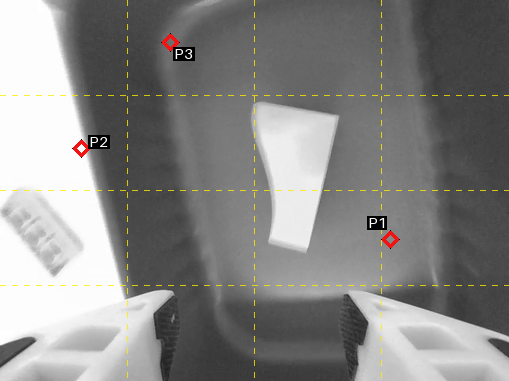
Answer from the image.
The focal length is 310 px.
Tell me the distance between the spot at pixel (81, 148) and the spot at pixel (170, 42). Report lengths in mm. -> 94 millimeters
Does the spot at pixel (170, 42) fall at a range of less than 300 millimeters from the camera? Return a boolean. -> true
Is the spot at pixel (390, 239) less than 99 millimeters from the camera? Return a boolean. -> false
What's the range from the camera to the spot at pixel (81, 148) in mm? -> 206 millimeters
